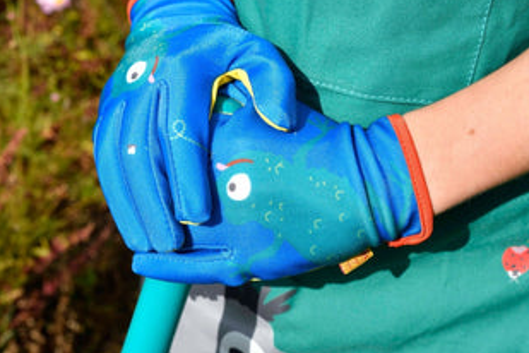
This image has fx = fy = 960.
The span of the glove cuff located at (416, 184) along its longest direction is 6cm.
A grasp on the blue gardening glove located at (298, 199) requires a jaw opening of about 9cm.
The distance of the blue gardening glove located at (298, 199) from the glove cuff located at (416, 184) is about 6cm.
